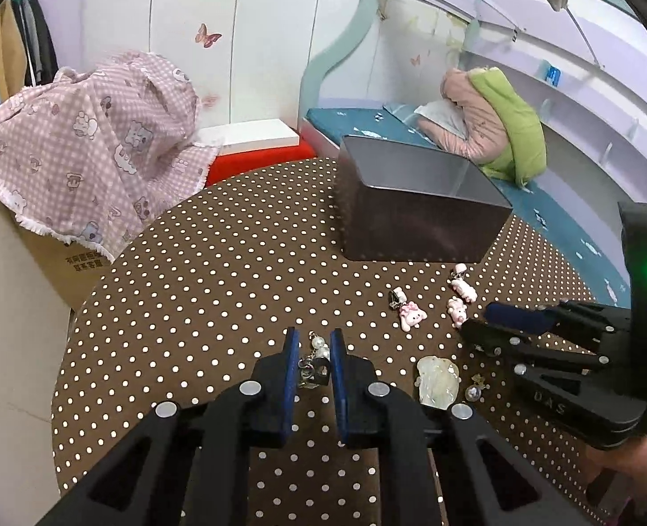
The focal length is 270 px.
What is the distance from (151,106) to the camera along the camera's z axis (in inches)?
25.34

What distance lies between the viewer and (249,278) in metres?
0.192

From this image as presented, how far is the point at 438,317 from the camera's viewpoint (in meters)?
0.189

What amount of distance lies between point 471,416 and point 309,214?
0.220 metres

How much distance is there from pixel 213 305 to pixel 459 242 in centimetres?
20.2

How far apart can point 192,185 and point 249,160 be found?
10.64 inches

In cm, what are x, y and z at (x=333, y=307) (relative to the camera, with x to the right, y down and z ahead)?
(0.7, 3.1, 18.5)

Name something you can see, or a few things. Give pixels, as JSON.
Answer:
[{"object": "pearl chain charm", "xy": [316, 360]}]

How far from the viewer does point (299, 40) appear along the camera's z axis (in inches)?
40.58

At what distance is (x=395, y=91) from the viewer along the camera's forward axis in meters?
1.447

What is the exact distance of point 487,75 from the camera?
0.933 m

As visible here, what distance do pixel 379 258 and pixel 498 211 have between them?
0.112m

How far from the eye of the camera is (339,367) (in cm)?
8.7

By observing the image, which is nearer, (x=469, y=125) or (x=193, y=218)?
(x=193, y=218)

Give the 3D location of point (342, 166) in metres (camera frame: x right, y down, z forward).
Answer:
(0.017, -0.084, 0.227)

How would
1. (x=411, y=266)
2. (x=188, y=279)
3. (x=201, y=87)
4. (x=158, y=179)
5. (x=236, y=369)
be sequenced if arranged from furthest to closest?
1. (x=201, y=87)
2. (x=158, y=179)
3. (x=411, y=266)
4. (x=188, y=279)
5. (x=236, y=369)

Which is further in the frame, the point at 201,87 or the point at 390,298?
the point at 201,87

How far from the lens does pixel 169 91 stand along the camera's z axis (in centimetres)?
73.1
